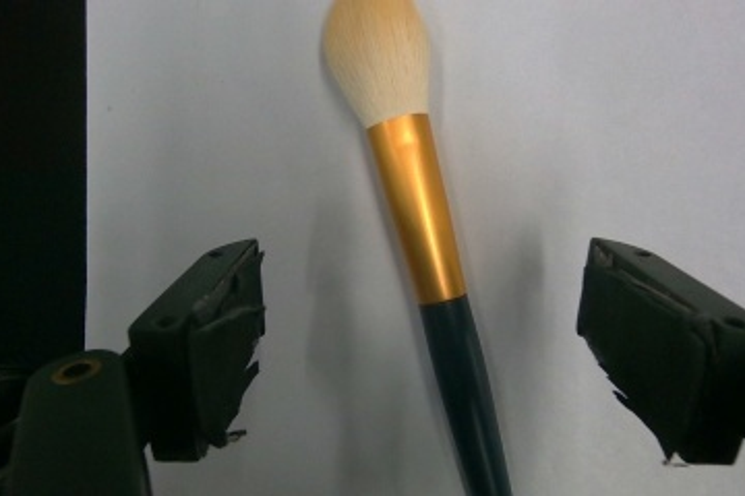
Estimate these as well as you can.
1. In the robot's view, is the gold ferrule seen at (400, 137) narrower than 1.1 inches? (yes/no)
Yes.
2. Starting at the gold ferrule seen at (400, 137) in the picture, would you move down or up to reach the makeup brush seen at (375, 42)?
Up.
